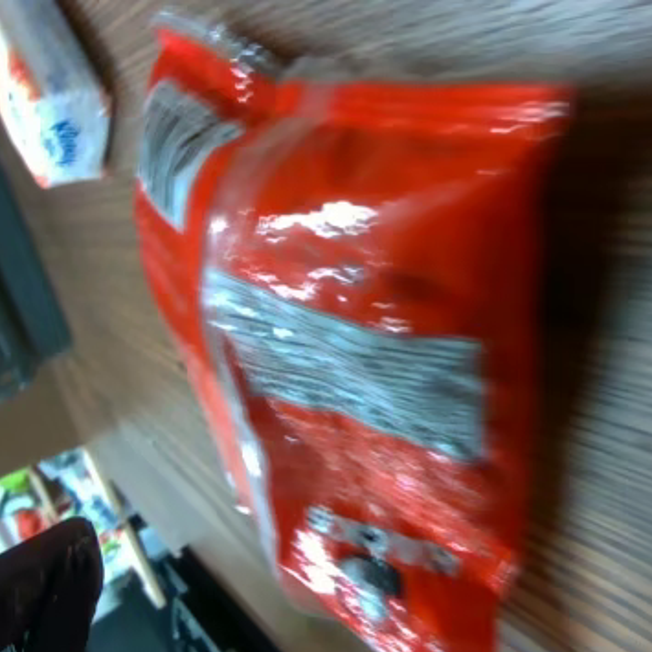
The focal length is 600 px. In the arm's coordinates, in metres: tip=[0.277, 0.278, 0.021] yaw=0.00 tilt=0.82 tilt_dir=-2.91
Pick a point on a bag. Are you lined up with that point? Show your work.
Bag: pixel (338, 193)
Going straight down, the gripper lands at: (443, 502)
Gap right in the image: about -0.015 m
Gap up in the image: about 0.053 m
Image right, in the arm's axes = (cos(yaw), sin(yaw)) = (cos(0.00), sin(0.00)) = (1.000, 0.000)
Image up, in the arm's axes = (-sin(yaw), cos(yaw)) = (0.000, 1.000)
Move = gap right * image right + gap up * image up = -0.015 * (1.000, 0.000) + 0.053 * (0.000, 1.000) = (-0.015, 0.053) m
Target = tip + move = (0.277, 0.278) + (-0.015, 0.053) = (0.262, 0.331) m
Distance to move = sqrt((-0.015)^2 + 0.053^2) = 0.055 m
Lined up (within 0.02 m)? 0.055 >= 0.02, so no
